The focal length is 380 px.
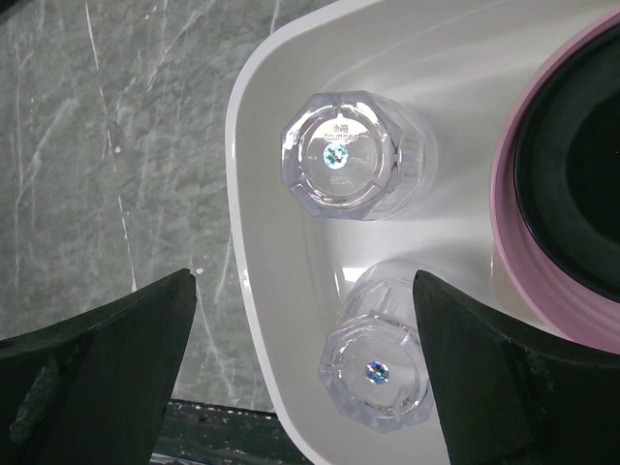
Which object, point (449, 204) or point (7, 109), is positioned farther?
point (7, 109)

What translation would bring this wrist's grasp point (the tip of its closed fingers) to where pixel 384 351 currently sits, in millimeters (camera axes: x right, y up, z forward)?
(40, -44, 49)

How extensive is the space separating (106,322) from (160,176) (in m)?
0.28

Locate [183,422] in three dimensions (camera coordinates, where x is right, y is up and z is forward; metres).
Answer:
(-0.138, -0.196, 0.385)

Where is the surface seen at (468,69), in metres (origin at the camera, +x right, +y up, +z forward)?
(0.094, 0.102, 0.238)

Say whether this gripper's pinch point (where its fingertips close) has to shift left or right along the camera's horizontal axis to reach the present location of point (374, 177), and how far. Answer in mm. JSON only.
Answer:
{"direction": "right", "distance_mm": 33}

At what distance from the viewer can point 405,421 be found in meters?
0.20

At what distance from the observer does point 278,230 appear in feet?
0.85

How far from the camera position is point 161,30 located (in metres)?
0.32

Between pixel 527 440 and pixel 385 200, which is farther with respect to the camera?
pixel 385 200

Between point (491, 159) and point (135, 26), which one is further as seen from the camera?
point (135, 26)

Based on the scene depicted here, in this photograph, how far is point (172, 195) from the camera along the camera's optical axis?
1.136 feet

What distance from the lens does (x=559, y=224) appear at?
0.20 metres

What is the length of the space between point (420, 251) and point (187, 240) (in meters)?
0.21

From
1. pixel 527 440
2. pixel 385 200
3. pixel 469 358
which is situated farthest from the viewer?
pixel 385 200

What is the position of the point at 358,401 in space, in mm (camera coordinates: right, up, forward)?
(22, -93, 207)

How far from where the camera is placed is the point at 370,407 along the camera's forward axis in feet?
0.67

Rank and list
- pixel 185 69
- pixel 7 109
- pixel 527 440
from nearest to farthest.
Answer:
pixel 527 440 < pixel 185 69 < pixel 7 109

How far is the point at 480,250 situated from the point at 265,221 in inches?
5.63

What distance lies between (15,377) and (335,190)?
0.15m

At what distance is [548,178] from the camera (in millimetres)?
204

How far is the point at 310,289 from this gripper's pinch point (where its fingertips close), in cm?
14.0

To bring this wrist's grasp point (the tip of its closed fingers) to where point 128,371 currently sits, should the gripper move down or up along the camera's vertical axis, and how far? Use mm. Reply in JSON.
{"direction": "down", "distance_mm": 18}

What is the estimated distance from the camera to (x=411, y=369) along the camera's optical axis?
0.19 m

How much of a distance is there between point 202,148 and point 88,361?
270 millimetres

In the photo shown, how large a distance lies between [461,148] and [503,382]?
0.20 metres

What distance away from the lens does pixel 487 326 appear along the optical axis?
0.09 m
